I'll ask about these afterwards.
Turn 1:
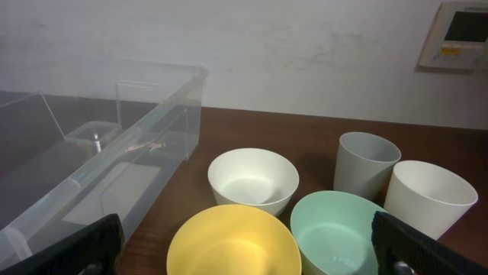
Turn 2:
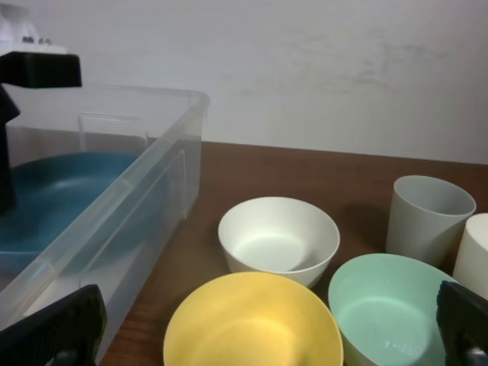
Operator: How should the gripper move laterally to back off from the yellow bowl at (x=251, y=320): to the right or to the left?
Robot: right
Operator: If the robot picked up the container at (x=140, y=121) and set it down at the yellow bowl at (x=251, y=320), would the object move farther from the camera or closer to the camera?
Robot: closer
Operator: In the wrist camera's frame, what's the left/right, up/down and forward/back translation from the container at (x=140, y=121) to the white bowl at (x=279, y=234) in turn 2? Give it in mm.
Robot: right by 191 mm, then down by 145 mm, then back by 84 mm
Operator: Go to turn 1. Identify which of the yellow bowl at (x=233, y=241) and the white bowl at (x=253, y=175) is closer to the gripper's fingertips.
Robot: the yellow bowl
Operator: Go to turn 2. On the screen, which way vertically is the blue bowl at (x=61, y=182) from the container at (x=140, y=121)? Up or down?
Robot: down
